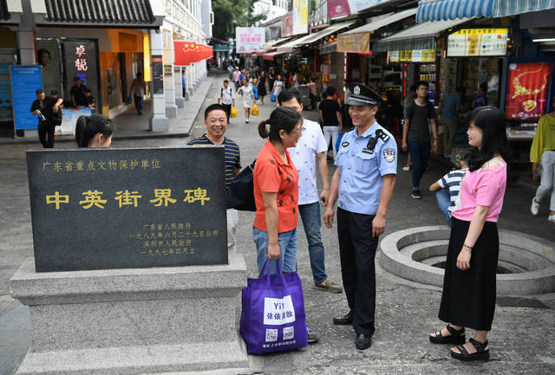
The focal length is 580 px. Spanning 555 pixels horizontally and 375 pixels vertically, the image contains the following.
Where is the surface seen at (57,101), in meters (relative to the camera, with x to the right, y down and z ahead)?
(-5.15, -2.01, 13.55)

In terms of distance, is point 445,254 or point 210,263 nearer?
point 210,263

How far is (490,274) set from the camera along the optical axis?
161 inches

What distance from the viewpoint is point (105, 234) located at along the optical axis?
396 centimetres

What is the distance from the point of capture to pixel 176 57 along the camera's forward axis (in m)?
23.6

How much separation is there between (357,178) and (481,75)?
909cm

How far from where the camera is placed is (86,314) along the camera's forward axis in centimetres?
398

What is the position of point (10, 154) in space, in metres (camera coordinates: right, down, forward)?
(-6.60, -0.82, 14.31)

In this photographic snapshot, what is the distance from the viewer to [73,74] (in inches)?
769

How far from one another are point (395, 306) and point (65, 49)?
17094mm

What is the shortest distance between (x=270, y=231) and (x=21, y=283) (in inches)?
67.2

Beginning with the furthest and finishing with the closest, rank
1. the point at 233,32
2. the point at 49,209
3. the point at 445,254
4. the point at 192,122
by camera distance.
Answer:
the point at 233,32, the point at 192,122, the point at 445,254, the point at 49,209

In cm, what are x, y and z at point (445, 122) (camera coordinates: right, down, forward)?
(363, -141, 1250)

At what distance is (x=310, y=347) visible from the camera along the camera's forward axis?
445cm

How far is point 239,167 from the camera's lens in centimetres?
527

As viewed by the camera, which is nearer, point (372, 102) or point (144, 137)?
point (372, 102)

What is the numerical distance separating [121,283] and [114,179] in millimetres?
707

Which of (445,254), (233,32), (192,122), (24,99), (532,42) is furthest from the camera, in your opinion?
(233,32)

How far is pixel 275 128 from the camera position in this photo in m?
4.24

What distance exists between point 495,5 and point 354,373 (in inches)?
171

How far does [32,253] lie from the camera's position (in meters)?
6.88

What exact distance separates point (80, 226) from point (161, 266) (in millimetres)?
614
